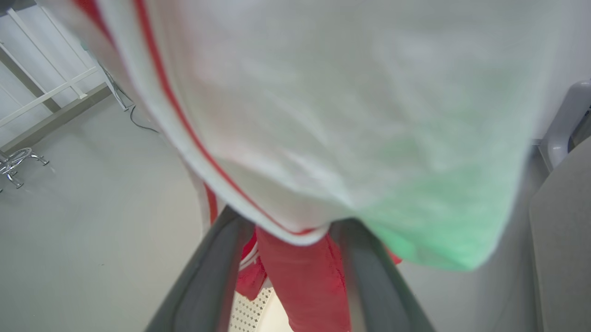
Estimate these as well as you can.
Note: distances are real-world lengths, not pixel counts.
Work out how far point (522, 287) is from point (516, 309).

about 3.2 cm

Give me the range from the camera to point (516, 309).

about 29.3 cm

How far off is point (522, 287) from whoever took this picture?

about 29.4 cm

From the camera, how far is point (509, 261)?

about 34.6 cm

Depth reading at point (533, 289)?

about 27.1 cm

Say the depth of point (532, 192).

about 33.4 cm

